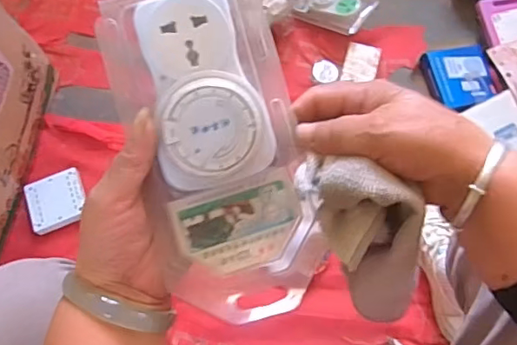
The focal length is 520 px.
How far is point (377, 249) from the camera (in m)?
0.334
